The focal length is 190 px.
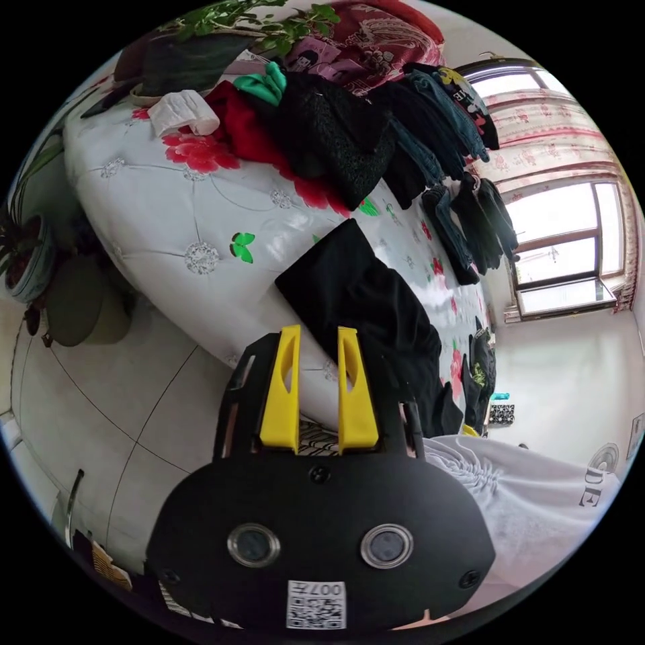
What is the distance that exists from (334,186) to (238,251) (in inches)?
9.59

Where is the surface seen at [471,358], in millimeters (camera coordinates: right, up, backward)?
(891, -189, -945)

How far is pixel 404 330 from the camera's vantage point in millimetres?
325

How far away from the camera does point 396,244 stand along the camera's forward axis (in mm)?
476

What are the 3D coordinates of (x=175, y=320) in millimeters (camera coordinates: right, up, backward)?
(-188, 8, -193)

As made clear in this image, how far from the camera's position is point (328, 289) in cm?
23.7

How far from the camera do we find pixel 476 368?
97.2 centimetres

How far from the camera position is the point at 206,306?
19.0 cm

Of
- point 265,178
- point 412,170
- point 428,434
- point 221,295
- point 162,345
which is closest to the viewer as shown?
point 221,295

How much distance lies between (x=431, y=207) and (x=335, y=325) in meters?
0.908

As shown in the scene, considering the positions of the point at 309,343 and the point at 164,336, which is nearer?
the point at 309,343

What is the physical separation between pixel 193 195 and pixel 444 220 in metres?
0.986

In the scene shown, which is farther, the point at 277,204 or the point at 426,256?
the point at 426,256

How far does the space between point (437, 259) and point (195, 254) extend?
878 millimetres

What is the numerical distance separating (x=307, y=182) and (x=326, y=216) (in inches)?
3.20

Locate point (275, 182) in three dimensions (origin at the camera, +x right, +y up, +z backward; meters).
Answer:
(-0.086, 0.246, -0.259)

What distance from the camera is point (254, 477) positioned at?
0.044 m

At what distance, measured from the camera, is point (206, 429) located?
863 millimetres

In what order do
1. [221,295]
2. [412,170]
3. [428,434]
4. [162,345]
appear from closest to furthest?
1. [221,295]
2. [428,434]
3. [412,170]
4. [162,345]

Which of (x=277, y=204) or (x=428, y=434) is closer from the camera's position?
(x=277, y=204)

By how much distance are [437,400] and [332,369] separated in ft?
1.398

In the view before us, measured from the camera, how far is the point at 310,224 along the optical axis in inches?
11.61

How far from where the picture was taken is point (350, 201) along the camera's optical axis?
0.342 metres
